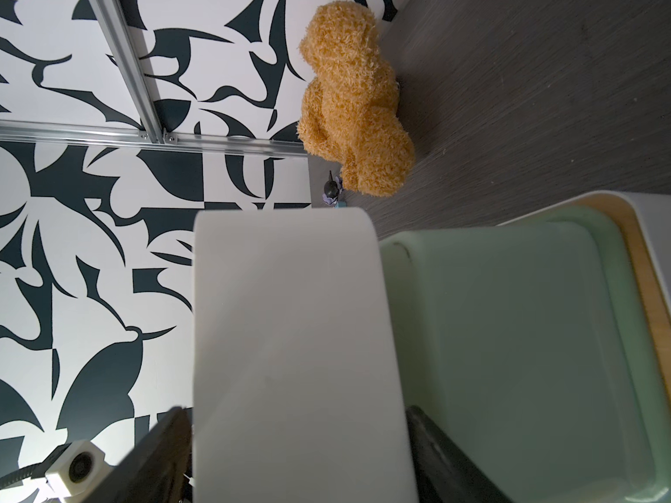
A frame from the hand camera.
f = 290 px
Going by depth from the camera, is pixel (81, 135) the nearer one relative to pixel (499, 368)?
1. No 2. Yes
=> 1
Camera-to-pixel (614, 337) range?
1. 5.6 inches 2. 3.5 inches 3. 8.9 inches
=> 1
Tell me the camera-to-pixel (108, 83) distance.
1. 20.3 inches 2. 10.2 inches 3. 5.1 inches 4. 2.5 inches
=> 1
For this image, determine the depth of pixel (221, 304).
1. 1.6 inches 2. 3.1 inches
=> 2
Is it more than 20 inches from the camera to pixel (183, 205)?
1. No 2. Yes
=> 2
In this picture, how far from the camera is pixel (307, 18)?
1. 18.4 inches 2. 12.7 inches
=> 1
